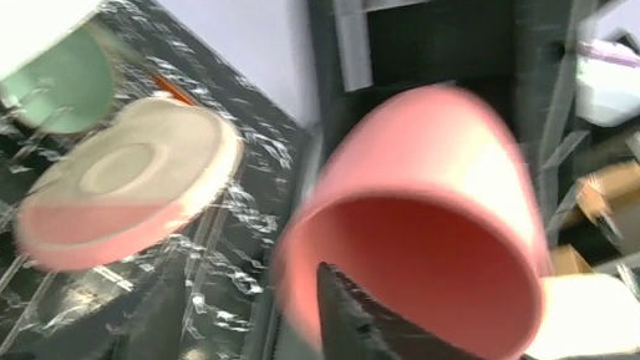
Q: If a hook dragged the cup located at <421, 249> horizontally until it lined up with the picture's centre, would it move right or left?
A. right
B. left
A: B
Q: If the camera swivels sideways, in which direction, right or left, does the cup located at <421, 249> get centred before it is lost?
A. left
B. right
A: B
